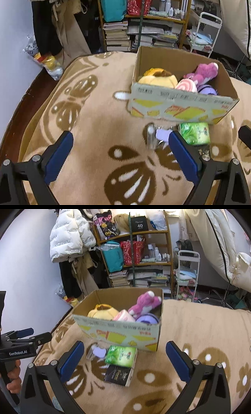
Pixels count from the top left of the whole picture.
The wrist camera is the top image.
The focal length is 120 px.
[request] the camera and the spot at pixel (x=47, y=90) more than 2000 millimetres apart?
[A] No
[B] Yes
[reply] A
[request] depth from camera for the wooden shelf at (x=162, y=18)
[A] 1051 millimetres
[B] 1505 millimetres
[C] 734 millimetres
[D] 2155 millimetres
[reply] C
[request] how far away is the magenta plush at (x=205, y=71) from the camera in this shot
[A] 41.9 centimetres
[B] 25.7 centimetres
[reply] B
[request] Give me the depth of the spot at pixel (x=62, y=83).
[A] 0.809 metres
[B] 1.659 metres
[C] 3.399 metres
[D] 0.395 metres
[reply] D
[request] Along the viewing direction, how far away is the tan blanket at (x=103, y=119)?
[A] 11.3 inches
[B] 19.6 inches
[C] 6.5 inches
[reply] A
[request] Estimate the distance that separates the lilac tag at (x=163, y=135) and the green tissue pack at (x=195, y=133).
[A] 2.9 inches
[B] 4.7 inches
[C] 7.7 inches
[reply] A
